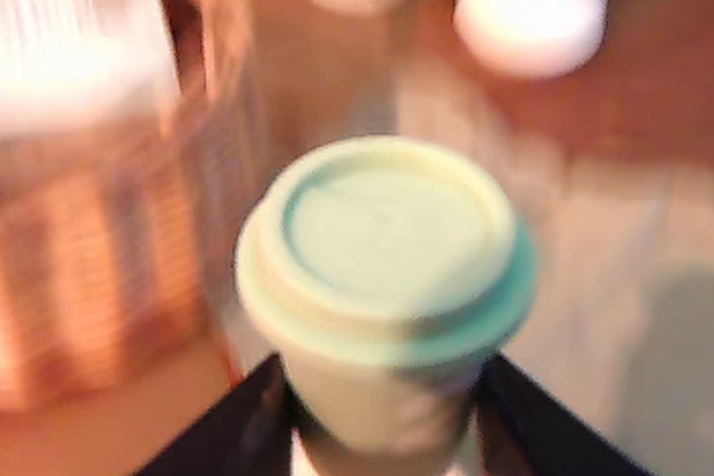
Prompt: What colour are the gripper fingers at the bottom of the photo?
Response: Black

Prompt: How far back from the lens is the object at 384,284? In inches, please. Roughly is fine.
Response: About 4 inches

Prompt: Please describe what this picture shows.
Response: The blurry picture shows a cup-shaped object with a lid between two dark gripper fingers, with a woven basket to the left and a rounded white object in the background.

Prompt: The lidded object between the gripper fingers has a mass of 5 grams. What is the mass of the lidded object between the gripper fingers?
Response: 5 grams

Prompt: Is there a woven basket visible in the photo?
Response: Yes, a woven basket is visible on the left side.

